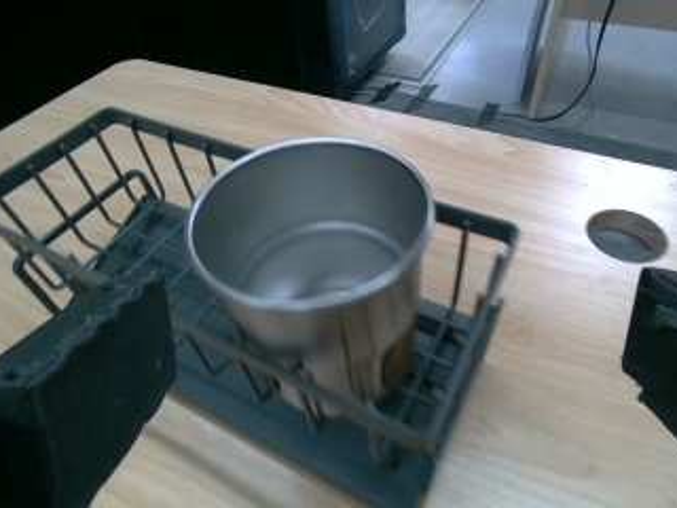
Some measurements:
Find the distance between point (108, 32) and the camera. No need to be exact. Answer in a sentence.
It's 1169 millimeters away.
Can you see whether point (559, 329) or point (125, 388) is farther from the camera? Answer in a sentence.
I think point (559, 329).
what is distance of point (574, 318) to the camera
No need to be exact. Answer in a sentence.
That's 257 millimeters.
nearer the camera? point (555, 443) or point (242, 60)
Answer in a sentence.
Pretty sure it's point (555, 443).
Tell me the distance from the viewpoint to point (574, 305). No need to be exact. Answer in a sentence.
The depth is 263 millimeters.
Distance, point (108, 32) to point (574, 318)? No need to be exact. Tell me briefly.
About 1297 millimeters.
